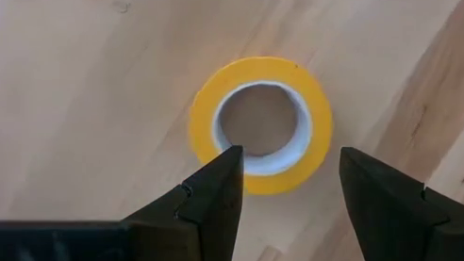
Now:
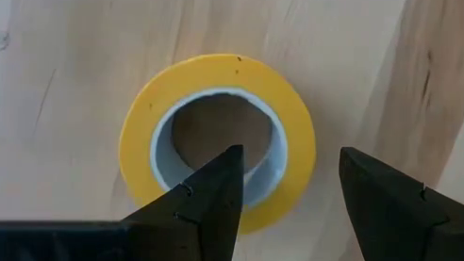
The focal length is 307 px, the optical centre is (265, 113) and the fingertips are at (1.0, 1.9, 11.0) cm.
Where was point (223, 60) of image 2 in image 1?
[282, 63]
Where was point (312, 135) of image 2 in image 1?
[330, 132]
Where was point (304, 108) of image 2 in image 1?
[329, 112]
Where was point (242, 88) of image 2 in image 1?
[291, 86]
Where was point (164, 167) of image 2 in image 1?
[219, 132]
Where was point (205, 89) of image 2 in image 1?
[264, 79]
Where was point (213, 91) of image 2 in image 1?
[270, 83]
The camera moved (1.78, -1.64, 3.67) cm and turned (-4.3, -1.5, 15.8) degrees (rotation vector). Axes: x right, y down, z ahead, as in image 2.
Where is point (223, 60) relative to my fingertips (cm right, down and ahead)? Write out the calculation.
Match in image 1: (282, 63)
Lens distortion: small
With the camera's turn undone = (282, 63) rotated by (4.3, 1.5, -15.8) degrees = (273, 35)
Shift in x = 273 − 223 = 50 px
Pixels from centre = 273 − 265 = 8 px
Depth = (focal length × move right − pixels from centre × move ahead) / shift = (307 × 1.78 − 8 × 3.67) / 50 = (546.46 − 29.36) / 50 = 517.1 / 50 = 10.3 cm
Right of the camera = (x − centre x) × depth / focal length = (223 − 265) × 10.3 / 307 = -1.4 cm
Down from the camera = (y − centre y) × depth / focal length = (60 − 113) × 10.3 / 307 = -1.8 cm
From the fingertips = (right, down, depth) − fingertips = (-1.4, -1.8, 10.3) − (1.0, 1.9, 11.0) = (-2.4, -3.7, -0.7) cm
Would the fingertips close on that exact spot? no
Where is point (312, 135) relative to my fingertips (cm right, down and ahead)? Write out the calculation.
Match in image 1: (330, 132)
Lens distortion: small
With the camera's turn undone = (330, 132) rotated by (4.3, 1.5, -15.8) degrees = (338, 90)
Shift in y = 90 − 135 = -45 px
Pixels from centre = 90 − 113 = -23 px
Depth = (focal length × move down − pixels from centre × move ahead) / shift = (307 × (-1.64) − (-23) × 3.67) / (-45) = (-503.48 − (-84.41)) / (-45) = -419.07 / (-45) = 9.3 cm
Right of the camera = (x − centre x) × depth / focal length = (312 − 265) × 9.3 / 307 = 1.4 cm
Down from the camera = (y − centre y) × depth / focal length = (135 − 113) × 9.3 / 307 = 0.7 cm
From the fingertips = (right, down, depth) − fingertips = (1.4, 0.7, 9.3) − (1.0, 1.9, 11.0) = (0.4, -1.2, -1.7) cm
Would the fingertips close on that exact spot? maybe
